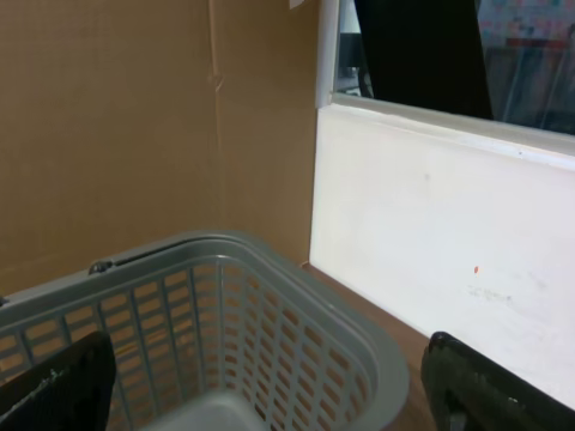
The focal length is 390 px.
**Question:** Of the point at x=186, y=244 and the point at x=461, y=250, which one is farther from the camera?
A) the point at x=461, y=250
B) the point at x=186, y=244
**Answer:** A)

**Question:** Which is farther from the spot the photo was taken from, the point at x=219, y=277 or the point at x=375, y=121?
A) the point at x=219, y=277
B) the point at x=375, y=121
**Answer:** B)

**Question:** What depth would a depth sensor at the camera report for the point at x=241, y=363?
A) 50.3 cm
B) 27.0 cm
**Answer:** A)

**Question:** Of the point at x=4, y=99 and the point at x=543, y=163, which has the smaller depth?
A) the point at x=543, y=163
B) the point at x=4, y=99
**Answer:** B)

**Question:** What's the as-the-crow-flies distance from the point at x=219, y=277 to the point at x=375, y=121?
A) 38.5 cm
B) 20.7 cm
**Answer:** A)

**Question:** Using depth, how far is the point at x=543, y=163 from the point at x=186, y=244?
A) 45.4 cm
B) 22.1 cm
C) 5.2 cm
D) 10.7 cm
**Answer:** A)

